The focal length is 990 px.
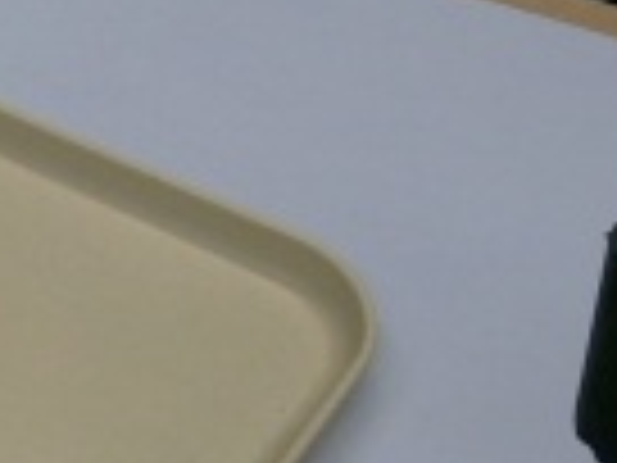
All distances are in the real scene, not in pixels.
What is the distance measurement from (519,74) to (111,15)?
0.530 ft

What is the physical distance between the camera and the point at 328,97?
0.37 metres

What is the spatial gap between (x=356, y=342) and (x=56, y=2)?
0.733ft

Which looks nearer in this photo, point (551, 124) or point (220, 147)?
point (220, 147)

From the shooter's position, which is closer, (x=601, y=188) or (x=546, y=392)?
(x=546, y=392)

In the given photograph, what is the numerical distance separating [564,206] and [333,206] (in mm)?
76

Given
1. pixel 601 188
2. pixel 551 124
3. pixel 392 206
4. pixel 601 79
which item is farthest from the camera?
pixel 601 79

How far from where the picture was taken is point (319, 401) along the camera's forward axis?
23.6cm

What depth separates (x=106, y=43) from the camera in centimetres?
37.3

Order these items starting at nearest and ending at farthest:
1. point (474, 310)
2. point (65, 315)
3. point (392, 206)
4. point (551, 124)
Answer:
point (65, 315) < point (474, 310) < point (392, 206) < point (551, 124)

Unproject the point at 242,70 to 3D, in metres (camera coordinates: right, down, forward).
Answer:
(-0.026, -0.061, 0.374)

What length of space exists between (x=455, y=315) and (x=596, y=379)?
0.18 meters

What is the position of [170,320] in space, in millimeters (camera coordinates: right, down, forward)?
(-36, 23, 251)

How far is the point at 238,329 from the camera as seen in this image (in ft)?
0.83

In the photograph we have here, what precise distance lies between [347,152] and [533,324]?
9.0cm

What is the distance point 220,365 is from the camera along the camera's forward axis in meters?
0.24

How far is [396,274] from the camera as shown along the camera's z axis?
0.29 metres

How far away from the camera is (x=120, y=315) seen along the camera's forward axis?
24.9cm

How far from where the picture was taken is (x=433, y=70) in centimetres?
39.8

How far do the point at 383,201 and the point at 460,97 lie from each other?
0.08 m

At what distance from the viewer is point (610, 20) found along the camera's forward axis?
1.645 feet

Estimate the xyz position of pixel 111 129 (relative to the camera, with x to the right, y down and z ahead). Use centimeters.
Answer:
(-6.6, -3.4, 32.5)

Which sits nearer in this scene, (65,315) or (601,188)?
(65,315)
